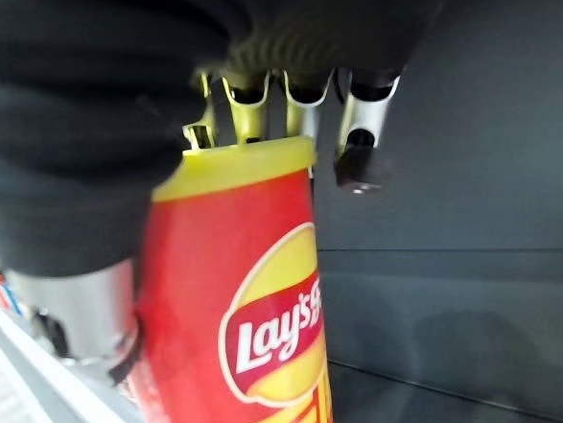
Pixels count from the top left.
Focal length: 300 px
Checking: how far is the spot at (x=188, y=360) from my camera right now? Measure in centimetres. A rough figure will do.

10 cm

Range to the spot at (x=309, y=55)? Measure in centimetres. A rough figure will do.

8 cm

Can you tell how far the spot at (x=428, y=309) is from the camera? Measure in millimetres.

422 mm

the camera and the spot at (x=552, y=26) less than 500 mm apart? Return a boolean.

True

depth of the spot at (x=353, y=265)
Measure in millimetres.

466 mm

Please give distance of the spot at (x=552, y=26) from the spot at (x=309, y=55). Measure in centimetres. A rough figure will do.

31 cm

